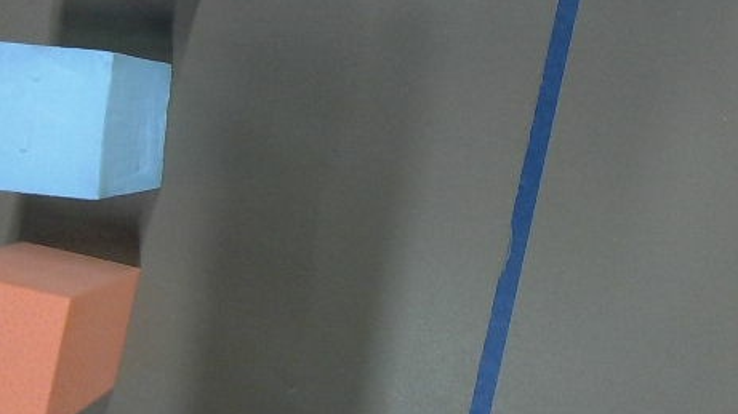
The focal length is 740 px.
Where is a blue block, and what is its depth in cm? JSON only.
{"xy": [66, 122], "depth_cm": 30.5}
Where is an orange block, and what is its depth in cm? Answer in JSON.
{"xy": [37, 314], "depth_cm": 30.3}
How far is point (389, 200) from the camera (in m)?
0.37
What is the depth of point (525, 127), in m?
0.36
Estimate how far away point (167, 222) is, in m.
0.37
